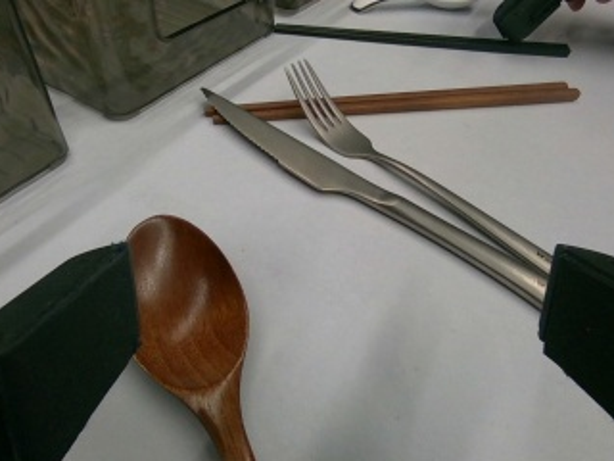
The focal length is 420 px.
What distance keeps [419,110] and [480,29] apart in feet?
0.513

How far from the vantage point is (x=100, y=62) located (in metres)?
0.196

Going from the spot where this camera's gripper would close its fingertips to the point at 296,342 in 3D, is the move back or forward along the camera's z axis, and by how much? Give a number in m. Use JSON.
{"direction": "forward", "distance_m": 0.036}

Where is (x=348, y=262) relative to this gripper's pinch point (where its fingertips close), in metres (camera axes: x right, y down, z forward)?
(0.009, 0.006, 0.063)

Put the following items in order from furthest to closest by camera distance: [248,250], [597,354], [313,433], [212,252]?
[248,250], [212,252], [313,433], [597,354]

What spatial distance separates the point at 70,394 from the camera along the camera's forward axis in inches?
2.45

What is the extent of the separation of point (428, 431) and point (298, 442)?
4.3cm

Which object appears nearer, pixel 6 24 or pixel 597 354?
pixel 597 354

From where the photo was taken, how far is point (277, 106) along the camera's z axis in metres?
0.239

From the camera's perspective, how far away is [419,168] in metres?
0.224

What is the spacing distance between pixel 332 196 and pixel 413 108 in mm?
98

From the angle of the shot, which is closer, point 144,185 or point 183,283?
point 183,283

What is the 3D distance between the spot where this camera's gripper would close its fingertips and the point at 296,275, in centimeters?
5.8

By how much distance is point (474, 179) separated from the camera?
22.3 cm

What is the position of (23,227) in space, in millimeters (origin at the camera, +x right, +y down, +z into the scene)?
(-116, -1, 168)

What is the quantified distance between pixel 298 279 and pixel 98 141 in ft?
0.414

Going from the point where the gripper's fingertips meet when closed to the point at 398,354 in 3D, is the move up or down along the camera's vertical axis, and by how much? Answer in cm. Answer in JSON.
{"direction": "down", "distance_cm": 3.8}

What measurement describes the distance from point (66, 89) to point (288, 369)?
0.635ft

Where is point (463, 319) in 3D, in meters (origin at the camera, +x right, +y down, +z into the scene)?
(0.062, 0.035, 0.165)

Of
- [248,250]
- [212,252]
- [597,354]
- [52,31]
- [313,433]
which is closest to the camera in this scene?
[597,354]

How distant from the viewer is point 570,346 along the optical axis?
8.0 centimetres

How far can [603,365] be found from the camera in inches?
2.91

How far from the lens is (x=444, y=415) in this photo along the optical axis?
13.9 centimetres

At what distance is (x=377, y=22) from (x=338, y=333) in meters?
0.284

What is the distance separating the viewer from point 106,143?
20.7 cm

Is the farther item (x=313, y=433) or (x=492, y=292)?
(x=492, y=292)

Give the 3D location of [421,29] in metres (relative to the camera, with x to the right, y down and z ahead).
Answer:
(0.093, -0.164, 0.341)
